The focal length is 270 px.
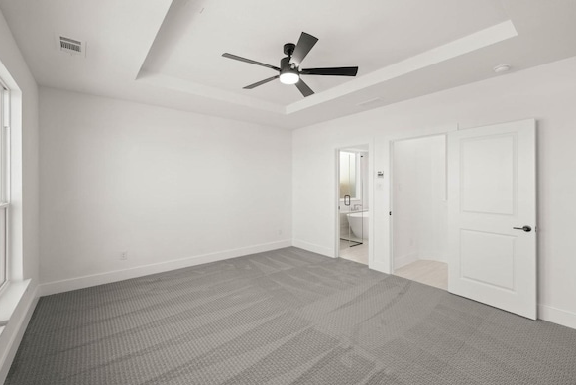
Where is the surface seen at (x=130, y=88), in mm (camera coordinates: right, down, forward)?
(-2064, -1360, 3494)

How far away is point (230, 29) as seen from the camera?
243cm

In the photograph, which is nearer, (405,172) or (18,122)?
(18,122)

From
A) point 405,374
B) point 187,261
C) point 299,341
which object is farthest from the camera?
point 187,261

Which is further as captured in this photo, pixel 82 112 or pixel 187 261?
pixel 187 261

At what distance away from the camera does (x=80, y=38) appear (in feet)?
7.69

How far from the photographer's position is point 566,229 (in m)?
2.72

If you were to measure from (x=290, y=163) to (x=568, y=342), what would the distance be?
486cm

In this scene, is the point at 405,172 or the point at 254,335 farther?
the point at 405,172

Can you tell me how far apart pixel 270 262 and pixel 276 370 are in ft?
9.16

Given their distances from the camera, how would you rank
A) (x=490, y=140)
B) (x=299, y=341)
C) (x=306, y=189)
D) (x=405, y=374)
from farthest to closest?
1. (x=306, y=189)
2. (x=490, y=140)
3. (x=299, y=341)
4. (x=405, y=374)

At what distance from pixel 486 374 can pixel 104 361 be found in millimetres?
2947

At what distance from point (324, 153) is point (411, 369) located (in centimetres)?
390

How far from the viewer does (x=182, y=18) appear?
225cm

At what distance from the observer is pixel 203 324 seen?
2.74 metres

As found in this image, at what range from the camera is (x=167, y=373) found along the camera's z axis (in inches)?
80.7

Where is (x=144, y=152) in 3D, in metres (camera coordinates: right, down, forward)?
(-2.23, -0.63, 4.16)

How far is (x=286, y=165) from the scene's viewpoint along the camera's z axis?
600cm

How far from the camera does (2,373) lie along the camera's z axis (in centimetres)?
189

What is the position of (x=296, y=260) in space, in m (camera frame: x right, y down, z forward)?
(0.16, 1.25, 4.97)

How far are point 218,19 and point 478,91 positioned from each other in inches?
121

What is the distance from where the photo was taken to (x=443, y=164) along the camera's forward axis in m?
4.87

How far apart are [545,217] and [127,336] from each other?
14.3 feet
